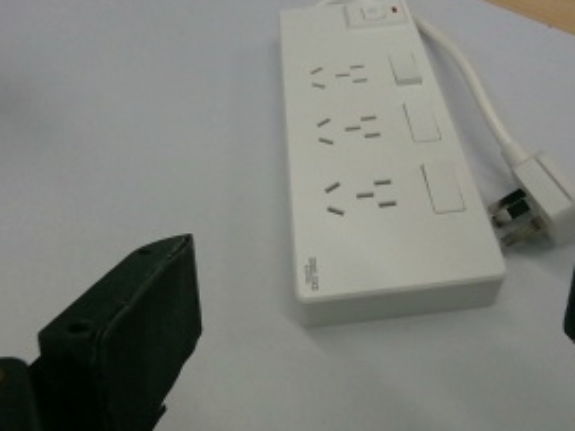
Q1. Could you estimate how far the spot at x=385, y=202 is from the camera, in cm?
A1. Roughly 20.4 centimetres from the viewpoint.

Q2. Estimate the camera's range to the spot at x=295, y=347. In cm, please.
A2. About 19.6 centimetres.

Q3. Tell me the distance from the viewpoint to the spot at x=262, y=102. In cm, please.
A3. I'd say 29.4 centimetres.

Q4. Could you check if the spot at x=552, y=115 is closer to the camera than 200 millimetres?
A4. No.

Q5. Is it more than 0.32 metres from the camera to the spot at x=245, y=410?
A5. No.

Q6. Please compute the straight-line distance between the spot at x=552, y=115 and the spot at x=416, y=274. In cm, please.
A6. I'd say 15.5 centimetres.

